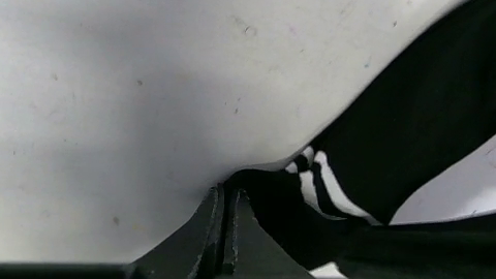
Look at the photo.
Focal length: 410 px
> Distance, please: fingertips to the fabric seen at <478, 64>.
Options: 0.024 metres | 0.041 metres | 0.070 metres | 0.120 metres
0.120 metres
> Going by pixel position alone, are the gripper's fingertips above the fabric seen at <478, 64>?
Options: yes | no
no
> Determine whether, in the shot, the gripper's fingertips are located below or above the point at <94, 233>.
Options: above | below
above
